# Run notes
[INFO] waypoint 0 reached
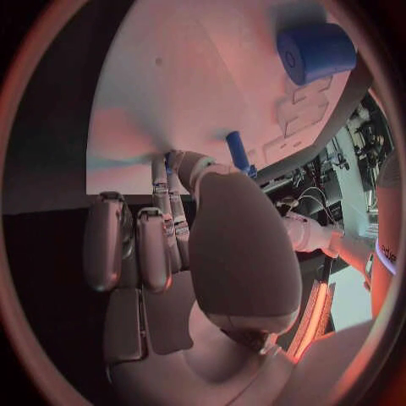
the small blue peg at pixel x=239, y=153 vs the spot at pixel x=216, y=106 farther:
small blue peg at pixel x=239, y=153
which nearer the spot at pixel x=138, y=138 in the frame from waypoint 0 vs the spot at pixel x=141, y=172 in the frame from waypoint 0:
spot at pixel x=138, y=138 in the frame from waypoint 0
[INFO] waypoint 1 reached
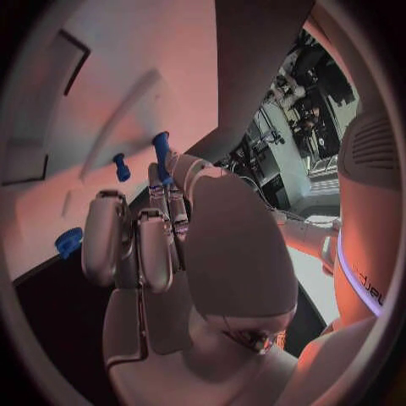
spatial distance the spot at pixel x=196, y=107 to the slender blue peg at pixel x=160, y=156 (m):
0.064
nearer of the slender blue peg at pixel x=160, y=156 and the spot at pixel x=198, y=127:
slender blue peg at pixel x=160, y=156
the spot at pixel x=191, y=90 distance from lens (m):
0.091
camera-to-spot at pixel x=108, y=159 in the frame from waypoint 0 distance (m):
0.092
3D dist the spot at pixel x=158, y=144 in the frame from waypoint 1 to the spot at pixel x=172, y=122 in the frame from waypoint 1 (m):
0.025
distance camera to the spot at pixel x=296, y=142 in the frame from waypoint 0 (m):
0.179
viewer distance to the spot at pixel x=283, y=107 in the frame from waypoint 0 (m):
0.094
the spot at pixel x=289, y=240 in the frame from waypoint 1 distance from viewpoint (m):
0.347
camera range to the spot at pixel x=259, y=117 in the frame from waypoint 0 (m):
0.111
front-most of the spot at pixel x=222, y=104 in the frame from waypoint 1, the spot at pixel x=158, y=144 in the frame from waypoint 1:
spot at pixel x=158, y=144 in the frame from waypoint 1
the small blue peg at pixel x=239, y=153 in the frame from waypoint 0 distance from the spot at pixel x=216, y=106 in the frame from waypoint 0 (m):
0.044
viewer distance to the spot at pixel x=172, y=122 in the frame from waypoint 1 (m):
0.116
